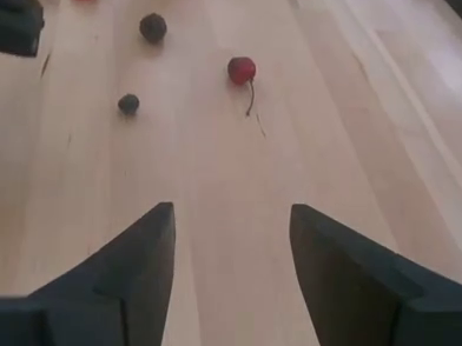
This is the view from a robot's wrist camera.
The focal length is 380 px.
[request] lateral delta fingertips to the small red fruit at column 241, row 67
[reply] right 2.5 cm
[request] Distance, please: fingertips to the dark wrinkled fruit at column 129, row 105.
[reply] 18.8 cm
[request] Is the small red fruit at column 241, row 67 beyond where the jaws end up after a 11 cm advance along their pointing direction?
[reply] yes
